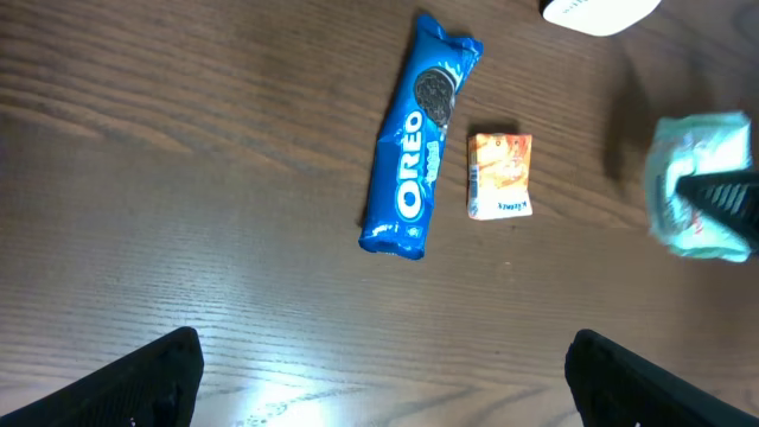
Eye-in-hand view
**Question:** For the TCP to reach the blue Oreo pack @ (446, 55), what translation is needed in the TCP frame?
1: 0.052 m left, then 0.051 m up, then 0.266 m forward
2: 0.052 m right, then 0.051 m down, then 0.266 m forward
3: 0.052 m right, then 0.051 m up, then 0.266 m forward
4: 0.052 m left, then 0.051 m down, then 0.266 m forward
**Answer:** 3

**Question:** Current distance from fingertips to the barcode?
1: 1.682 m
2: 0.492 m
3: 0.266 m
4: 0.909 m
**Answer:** 3

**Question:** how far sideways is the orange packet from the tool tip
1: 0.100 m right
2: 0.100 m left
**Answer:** 1

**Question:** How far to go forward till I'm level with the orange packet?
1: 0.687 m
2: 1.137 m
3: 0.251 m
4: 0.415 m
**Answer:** 3

